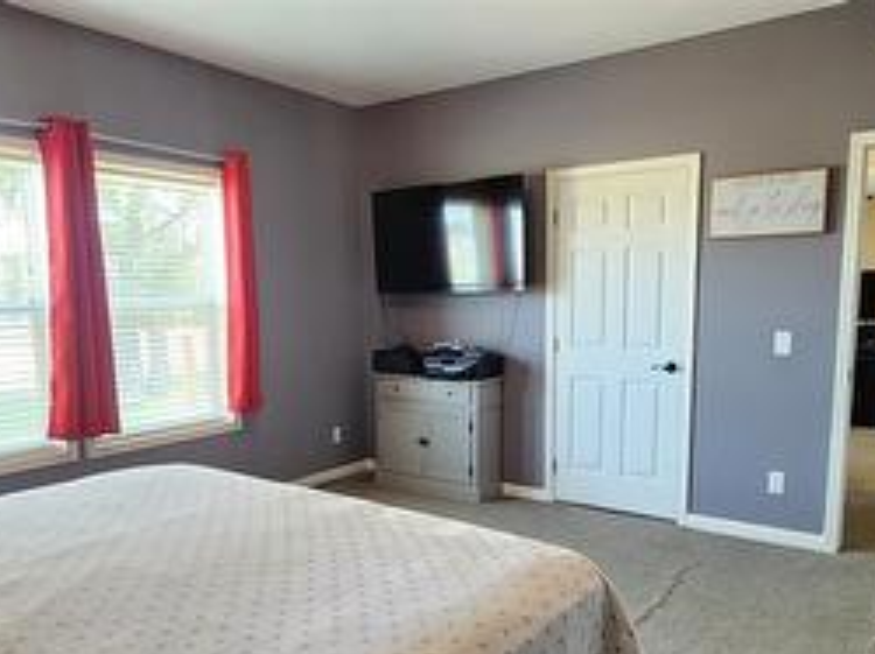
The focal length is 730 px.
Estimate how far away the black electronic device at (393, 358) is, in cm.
477.3
